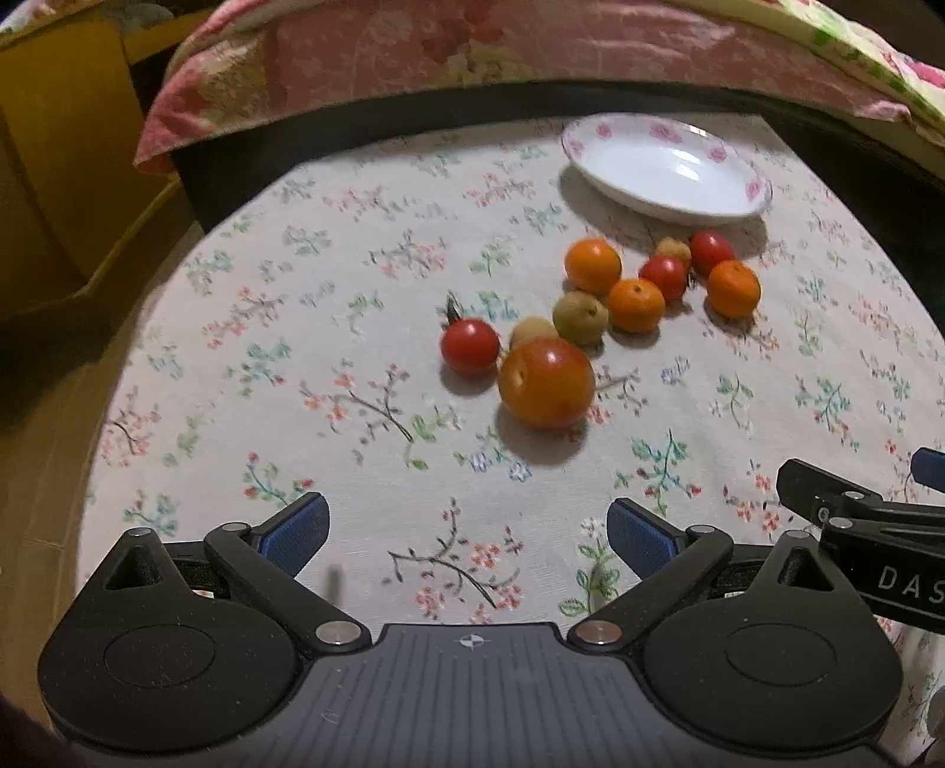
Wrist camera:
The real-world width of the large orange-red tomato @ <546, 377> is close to 0.04 metres.
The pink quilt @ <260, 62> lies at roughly 0.31 metres from the camera.
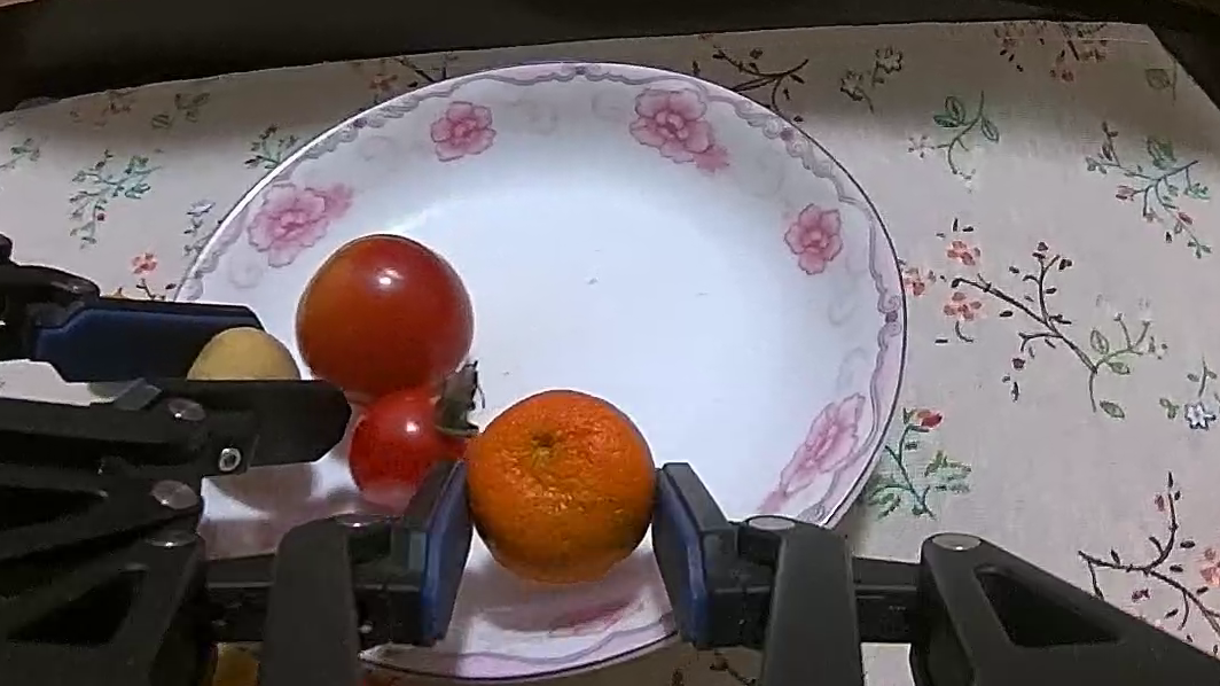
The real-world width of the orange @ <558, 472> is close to 0.03 metres.
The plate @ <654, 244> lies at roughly 0.23 metres from the camera.
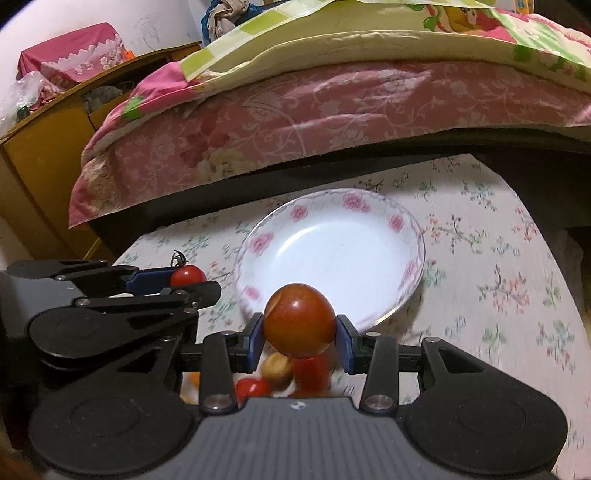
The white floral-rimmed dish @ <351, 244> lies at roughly 0.28 metres from the camera.
